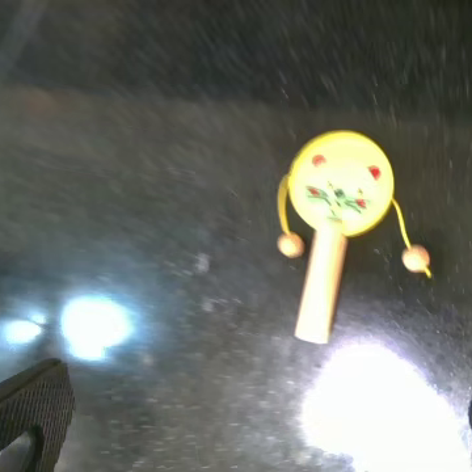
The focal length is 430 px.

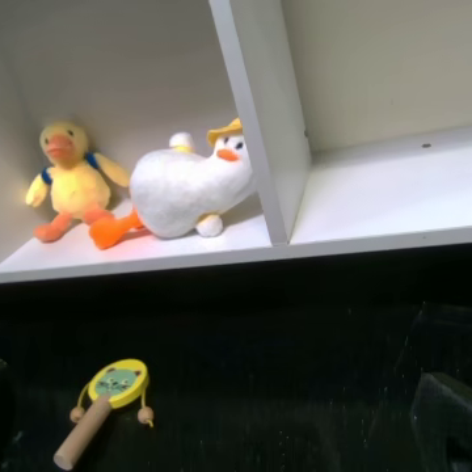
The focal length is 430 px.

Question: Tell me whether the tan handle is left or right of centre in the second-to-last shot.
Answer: right

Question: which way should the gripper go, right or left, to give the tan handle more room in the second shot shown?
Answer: right

